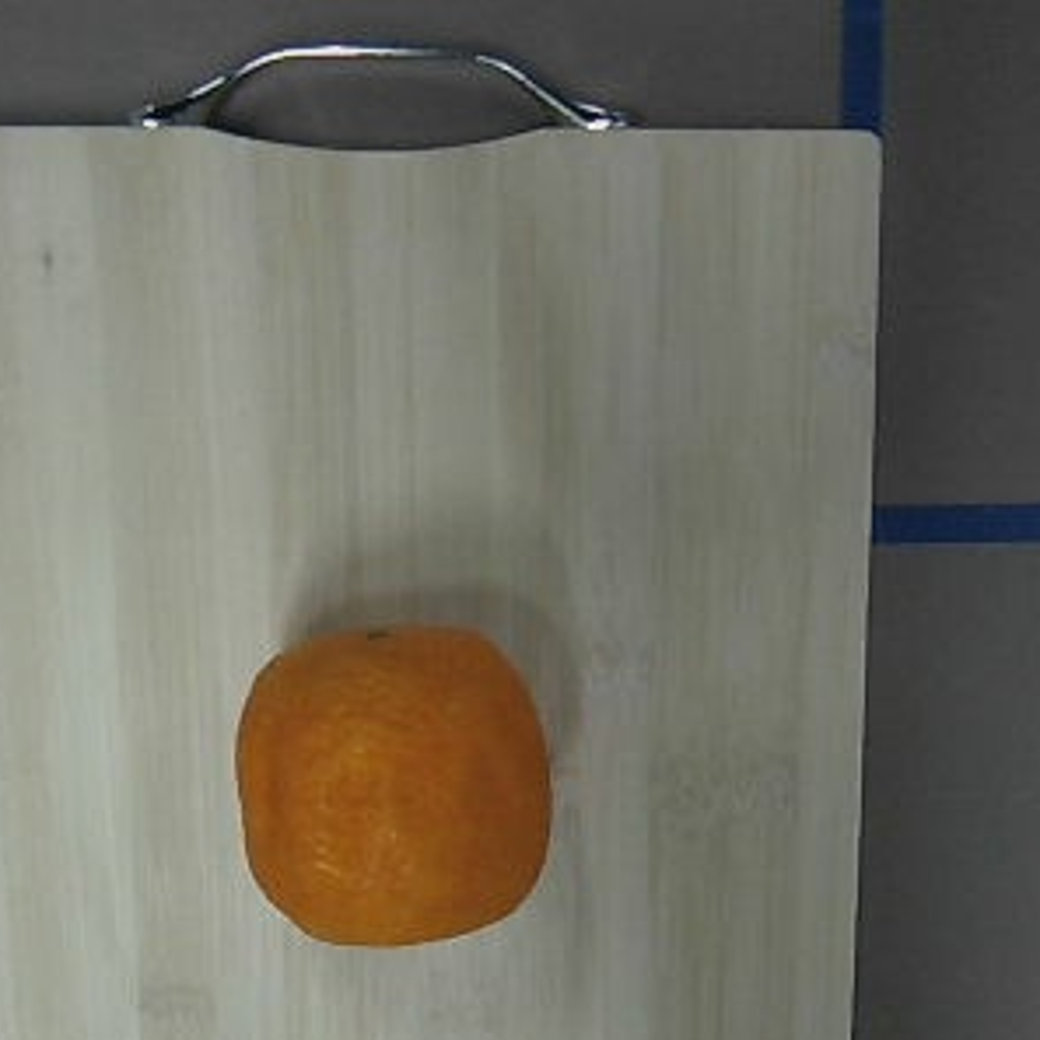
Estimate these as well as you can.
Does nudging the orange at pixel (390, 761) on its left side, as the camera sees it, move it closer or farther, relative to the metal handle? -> farther
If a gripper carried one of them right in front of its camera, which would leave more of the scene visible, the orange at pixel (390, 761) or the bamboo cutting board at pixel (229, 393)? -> the orange
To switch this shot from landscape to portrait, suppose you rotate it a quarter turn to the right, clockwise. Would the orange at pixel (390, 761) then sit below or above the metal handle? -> below
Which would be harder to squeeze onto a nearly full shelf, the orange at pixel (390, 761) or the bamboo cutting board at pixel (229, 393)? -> the bamboo cutting board
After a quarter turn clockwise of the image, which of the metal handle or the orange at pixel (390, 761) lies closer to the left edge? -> the orange
